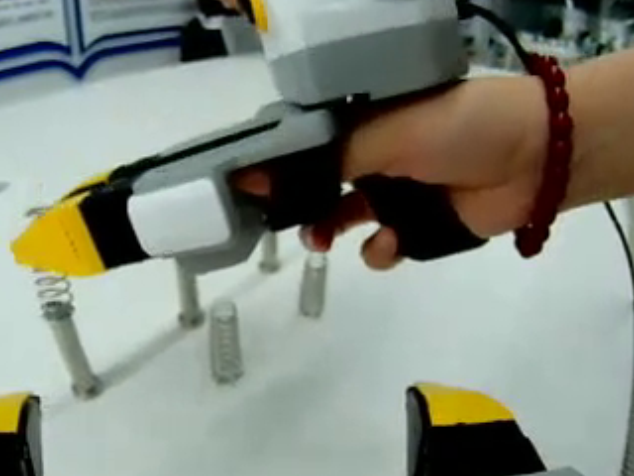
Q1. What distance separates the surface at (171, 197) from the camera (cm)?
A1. 11.2 cm from the camera.

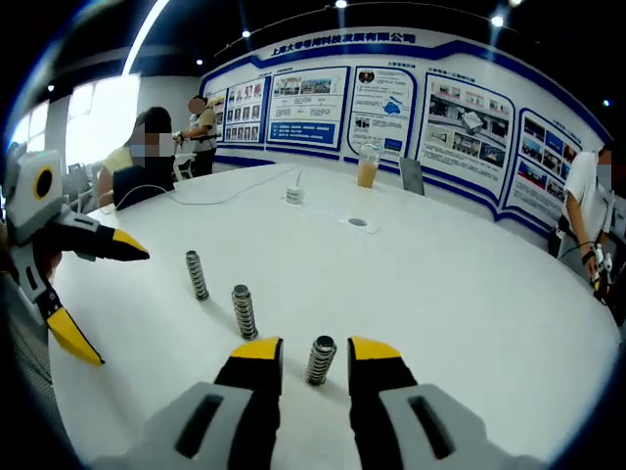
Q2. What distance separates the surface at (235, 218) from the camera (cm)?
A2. 39.5 cm from the camera.

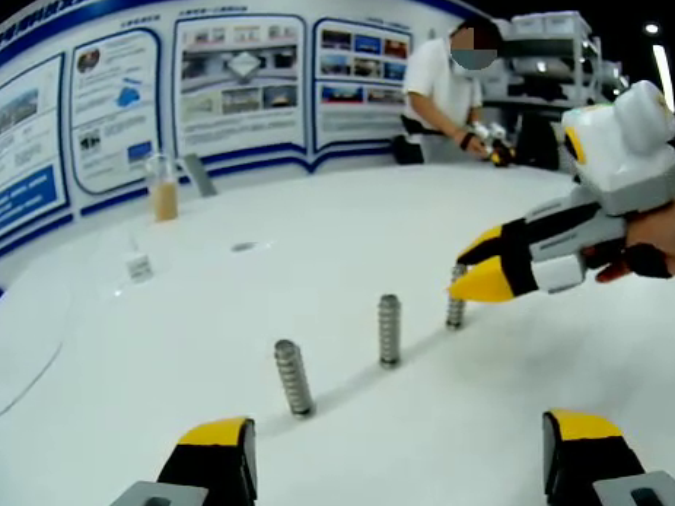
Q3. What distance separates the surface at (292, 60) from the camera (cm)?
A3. 194.0 cm from the camera.

